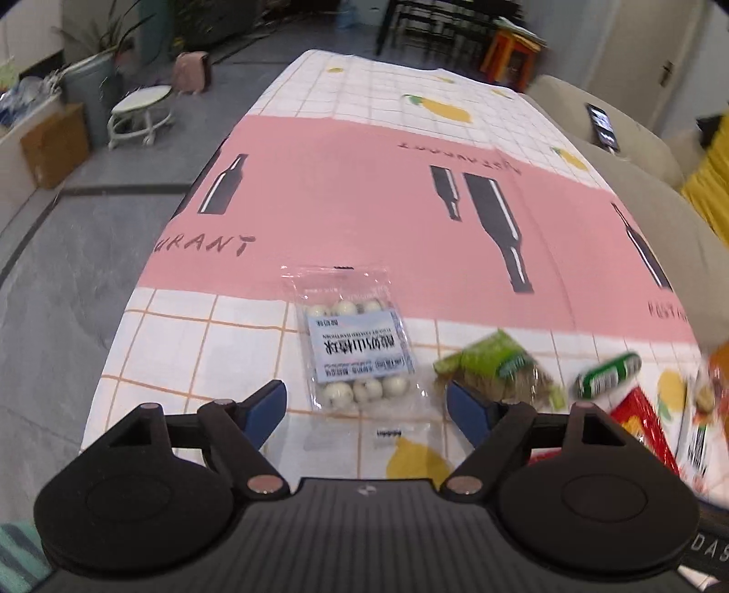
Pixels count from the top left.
(1) what depth is the green-topped bag at (499, 370) at
A. 159 mm B. 96 mm
Solution: A. 159 mm
(2) Looking at this photo, what's the depth of the tablecloth at (374, 205)?
A. 776 mm B. 290 mm C. 475 mm
Solution: B. 290 mm
(3) What's the 3D distance the green-topped bag at (499, 370) to the tablecloth at (374, 205)?
A. 188 mm B. 101 mm C. 54 mm
Solution: A. 188 mm
(4) Report the point-to-point distance between the spot at pixel (233, 579) and the spot at pixel (111, 206).
A. 1140 mm B. 2277 mm
Solution: A. 1140 mm
(5) Which of the two, the spot at pixel (233, 579) or the spot at pixel (574, 264), is further from the camera?
A. the spot at pixel (574, 264) B. the spot at pixel (233, 579)
Solution: A. the spot at pixel (574, 264)
